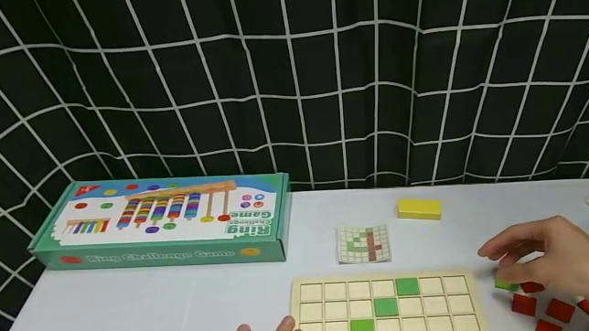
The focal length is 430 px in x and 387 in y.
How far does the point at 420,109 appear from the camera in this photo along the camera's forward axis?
56.6 centimetres

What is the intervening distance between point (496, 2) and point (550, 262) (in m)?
0.307

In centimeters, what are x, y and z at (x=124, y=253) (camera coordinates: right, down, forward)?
(-21.3, 12.4, 56.6)

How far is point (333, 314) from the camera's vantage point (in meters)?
0.481

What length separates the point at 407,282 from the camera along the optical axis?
1.633 feet

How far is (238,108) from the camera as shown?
590 millimetres

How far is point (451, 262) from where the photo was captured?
51.2cm

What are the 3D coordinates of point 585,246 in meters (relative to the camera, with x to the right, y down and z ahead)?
(0.277, 0.083, 0.378)

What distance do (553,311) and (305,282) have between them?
0.293 meters

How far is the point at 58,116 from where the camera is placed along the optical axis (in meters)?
0.632

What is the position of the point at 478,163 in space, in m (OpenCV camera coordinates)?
(0.272, -0.005, 0.624)

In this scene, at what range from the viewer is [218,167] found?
2.159 ft

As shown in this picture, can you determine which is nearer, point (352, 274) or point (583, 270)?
point (583, 270)

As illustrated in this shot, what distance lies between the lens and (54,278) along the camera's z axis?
22.71 inches

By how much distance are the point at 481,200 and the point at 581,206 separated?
139 mm

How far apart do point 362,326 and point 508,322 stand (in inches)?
6.46

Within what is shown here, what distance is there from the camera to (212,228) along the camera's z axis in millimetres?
558

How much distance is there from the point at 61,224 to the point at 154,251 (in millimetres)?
131

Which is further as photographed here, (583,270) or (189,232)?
(189,232)

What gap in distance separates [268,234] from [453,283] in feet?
0.773

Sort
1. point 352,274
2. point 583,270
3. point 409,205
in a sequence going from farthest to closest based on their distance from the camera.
1. point 409,205
2. point 352,274
3. point 583,270

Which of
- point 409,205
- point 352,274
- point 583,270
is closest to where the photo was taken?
point 583,270

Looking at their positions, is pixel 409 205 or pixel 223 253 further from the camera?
pixel 409 205
